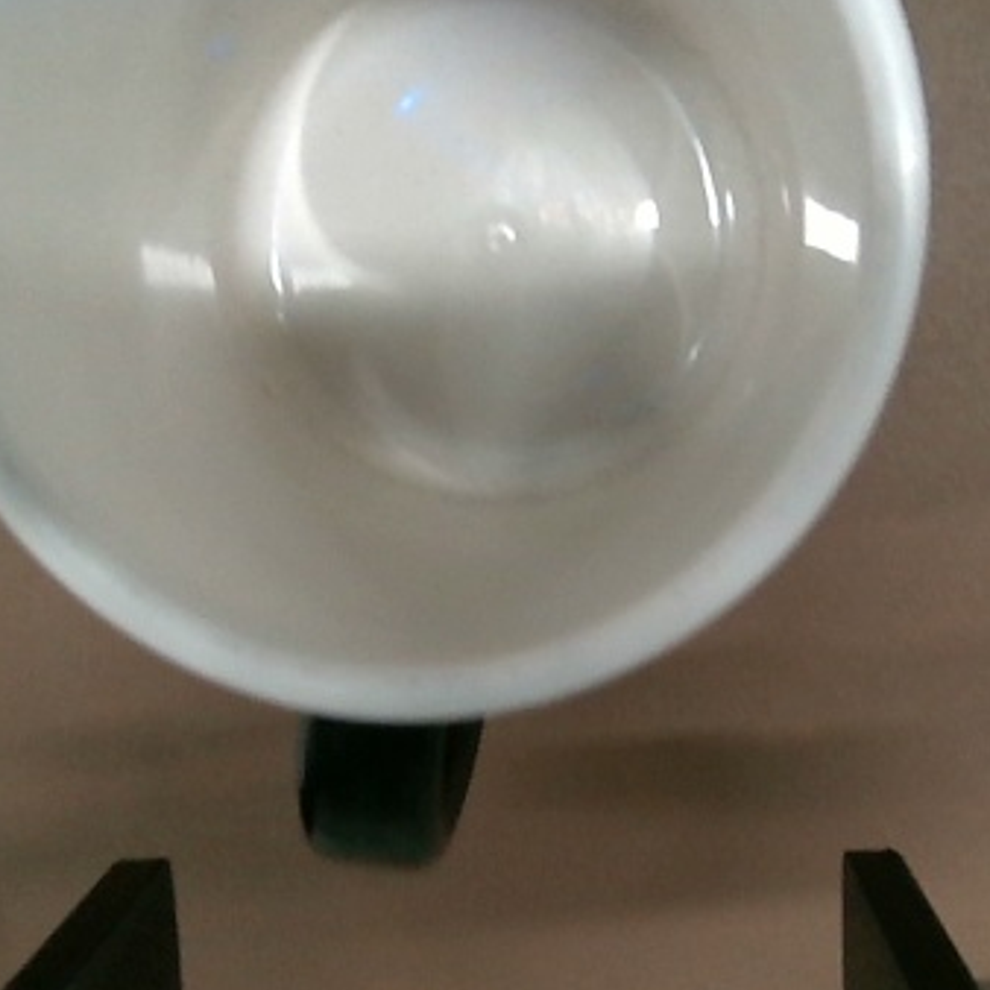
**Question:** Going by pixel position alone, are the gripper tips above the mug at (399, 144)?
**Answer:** No.

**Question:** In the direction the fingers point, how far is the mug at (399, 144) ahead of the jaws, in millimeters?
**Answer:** It's 33 mm.

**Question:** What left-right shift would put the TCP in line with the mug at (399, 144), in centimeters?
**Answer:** 1.9 cm to the left, roughly.

